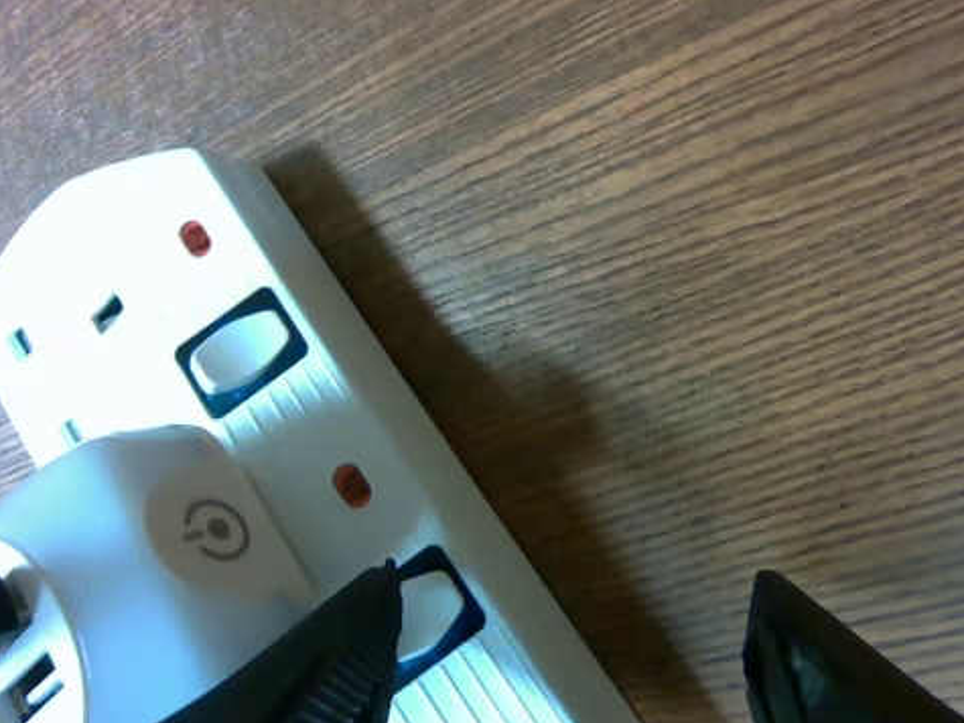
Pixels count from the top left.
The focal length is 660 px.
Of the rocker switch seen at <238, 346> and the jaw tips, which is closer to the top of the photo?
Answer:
the rocker switch seen at <238, 346>
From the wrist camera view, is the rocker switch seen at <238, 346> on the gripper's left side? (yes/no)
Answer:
yes
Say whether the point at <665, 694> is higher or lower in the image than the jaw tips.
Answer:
lower
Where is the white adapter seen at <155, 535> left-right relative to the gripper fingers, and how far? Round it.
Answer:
left: 6 cm
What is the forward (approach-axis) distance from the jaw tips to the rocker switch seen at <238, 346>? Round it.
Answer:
3 cm
